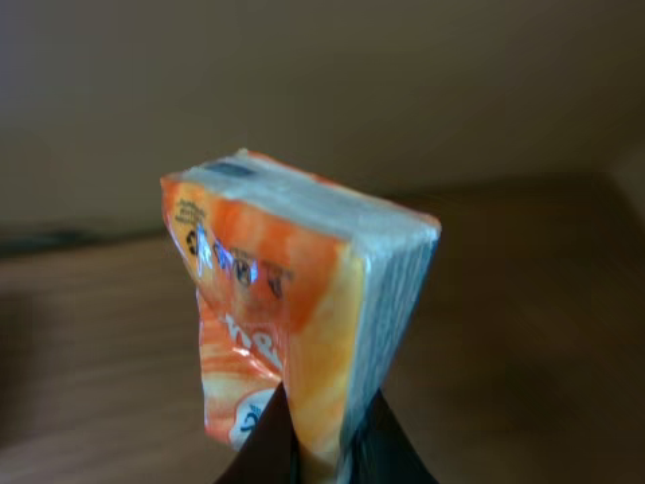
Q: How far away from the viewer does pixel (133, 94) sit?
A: 10.1 inches.
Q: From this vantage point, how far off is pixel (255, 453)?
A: 2.5 inches.
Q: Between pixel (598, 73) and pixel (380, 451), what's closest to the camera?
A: Pixel (380, 451).
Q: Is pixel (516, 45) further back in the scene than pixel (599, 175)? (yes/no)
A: No.
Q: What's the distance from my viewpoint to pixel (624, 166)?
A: 22.8 inches.
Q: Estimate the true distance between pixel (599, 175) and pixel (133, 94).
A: 23.6 inches.
